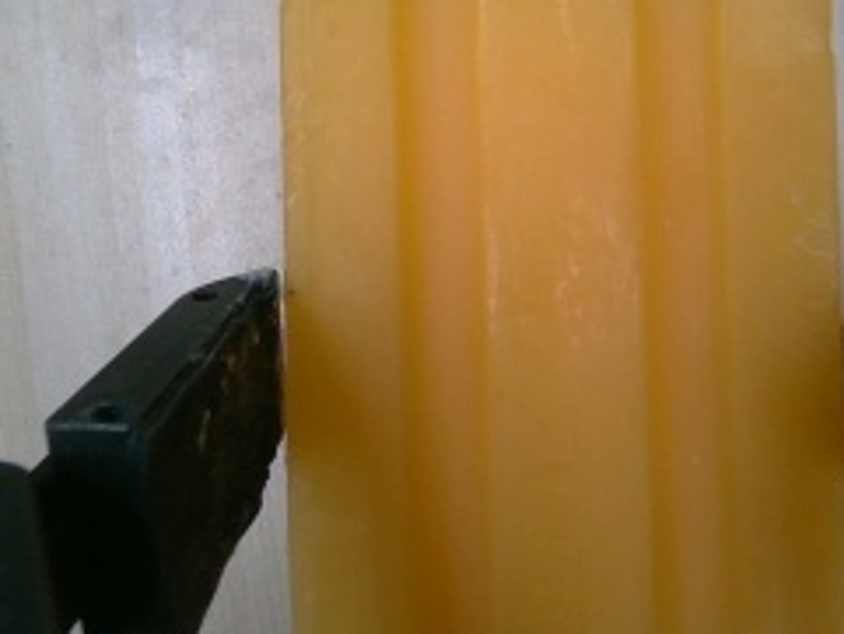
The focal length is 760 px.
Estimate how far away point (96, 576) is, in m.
0.066
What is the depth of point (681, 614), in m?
0.083
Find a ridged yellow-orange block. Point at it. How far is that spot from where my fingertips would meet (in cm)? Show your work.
Where the fingertips would meet: pixel (542, 303), depth ≈ 11.2 cm
Ridged yellow-orange block: pixel (569, 390), depth ≈ 8.3 cm
Ahead = object depth - fingertip depth = 8.3 - 11.2 = -2.9 cm
Right of the fingertips ≈ 0.1 cm
Down from the fingertips ≈ 0.8 cm
Total distance = √(ahead² + right² + down²) = √((-2.9)² + 0.1² + 0.8²) = 3.0 cm
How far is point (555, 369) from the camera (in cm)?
8.3
